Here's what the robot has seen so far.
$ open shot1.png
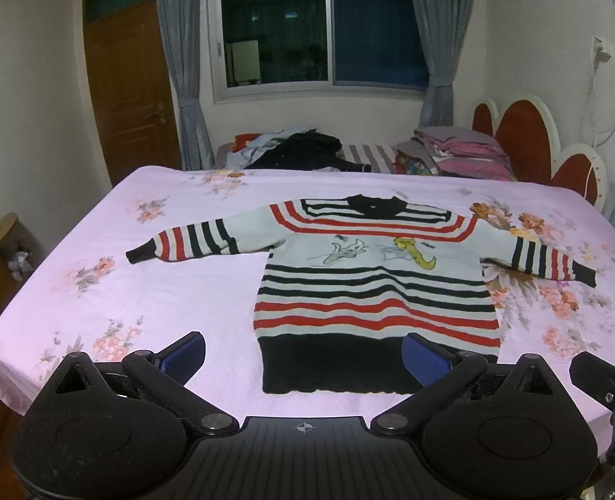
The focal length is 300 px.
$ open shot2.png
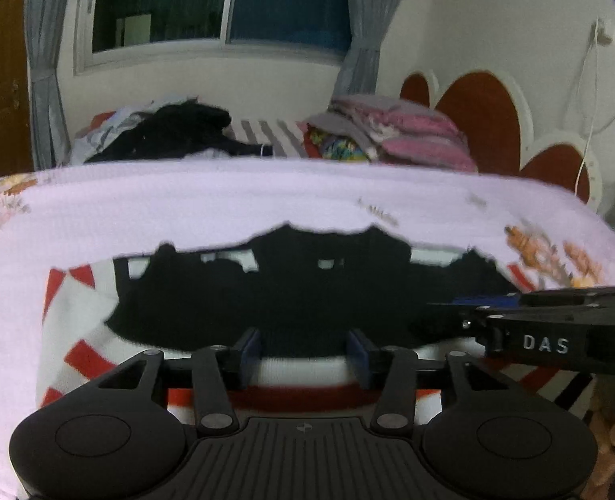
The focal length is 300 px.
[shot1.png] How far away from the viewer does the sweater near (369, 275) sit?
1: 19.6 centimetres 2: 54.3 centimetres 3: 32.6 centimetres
2

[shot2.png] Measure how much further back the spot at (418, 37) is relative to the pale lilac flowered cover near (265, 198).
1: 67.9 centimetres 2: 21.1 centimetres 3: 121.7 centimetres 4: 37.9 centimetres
3

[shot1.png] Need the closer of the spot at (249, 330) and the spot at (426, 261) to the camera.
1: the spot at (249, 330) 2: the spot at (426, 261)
1

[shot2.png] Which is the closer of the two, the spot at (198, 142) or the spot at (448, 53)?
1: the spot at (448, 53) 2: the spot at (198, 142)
2

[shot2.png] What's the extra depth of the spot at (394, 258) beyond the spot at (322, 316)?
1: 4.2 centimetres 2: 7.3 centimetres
2

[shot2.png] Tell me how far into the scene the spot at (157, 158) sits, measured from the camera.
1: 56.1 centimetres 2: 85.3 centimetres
2

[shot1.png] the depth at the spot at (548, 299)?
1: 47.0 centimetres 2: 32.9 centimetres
1

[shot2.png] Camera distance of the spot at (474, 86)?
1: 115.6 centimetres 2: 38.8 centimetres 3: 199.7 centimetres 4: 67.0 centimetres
1

